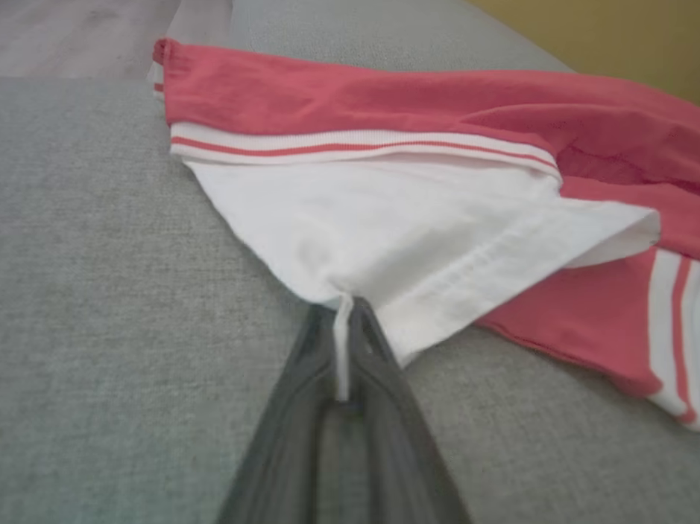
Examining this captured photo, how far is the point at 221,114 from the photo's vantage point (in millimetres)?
147

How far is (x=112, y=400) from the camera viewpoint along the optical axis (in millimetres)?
76

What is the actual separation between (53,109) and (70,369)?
14.6 cm

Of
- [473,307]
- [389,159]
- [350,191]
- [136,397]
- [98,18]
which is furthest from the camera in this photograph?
[98,18]

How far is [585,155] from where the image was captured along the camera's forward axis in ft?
0.555

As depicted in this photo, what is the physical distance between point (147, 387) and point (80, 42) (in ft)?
5.116

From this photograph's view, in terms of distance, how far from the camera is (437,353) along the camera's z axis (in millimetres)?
102

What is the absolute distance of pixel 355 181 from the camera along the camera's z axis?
0.131 m

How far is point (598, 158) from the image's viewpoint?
0.170 meters

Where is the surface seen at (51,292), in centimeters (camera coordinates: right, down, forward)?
(-7.8, 0.8, 9.1)

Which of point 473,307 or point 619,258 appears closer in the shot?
point 473,307

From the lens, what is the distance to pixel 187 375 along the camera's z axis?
83 mm

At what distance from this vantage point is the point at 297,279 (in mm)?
100

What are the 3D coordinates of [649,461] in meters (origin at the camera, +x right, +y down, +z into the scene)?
(0.076, 0.051, 0.089)

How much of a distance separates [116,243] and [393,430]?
0.096 m

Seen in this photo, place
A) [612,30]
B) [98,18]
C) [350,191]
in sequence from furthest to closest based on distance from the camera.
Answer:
[98,18]
[612,30]
[350,191]

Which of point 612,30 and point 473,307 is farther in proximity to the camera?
point 612,30

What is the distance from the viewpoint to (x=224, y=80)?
157 millimetres

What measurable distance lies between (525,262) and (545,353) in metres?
0.030

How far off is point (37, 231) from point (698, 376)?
0.205 metres

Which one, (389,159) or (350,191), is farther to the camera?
(389,159)

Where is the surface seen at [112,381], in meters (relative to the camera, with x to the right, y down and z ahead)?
(-0.054, 0.027, 0.078)

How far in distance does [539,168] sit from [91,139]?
18.3 centimetres
